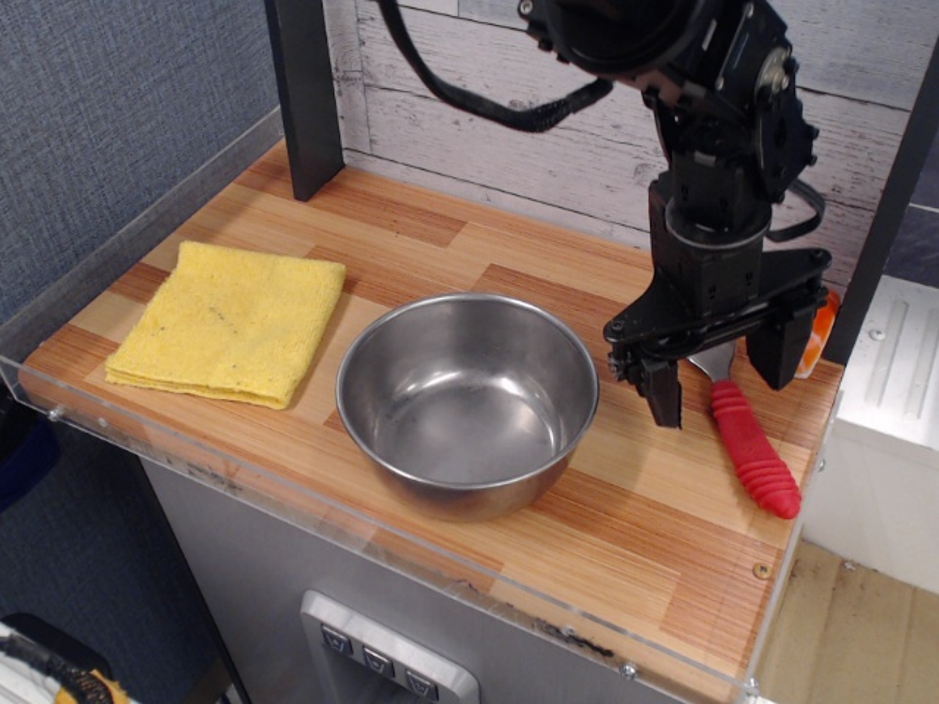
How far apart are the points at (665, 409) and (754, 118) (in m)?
0.145
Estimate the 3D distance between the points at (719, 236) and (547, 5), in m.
0.125
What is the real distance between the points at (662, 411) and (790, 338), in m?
0.064
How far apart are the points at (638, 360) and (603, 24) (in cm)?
18.0
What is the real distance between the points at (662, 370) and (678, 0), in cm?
18.7
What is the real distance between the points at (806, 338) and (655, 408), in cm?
7.3
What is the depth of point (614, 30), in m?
0.232
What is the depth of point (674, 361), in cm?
38.2
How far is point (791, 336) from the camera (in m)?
0.392
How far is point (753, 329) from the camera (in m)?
0.395
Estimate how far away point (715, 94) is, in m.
0.267
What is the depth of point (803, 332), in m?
0.392
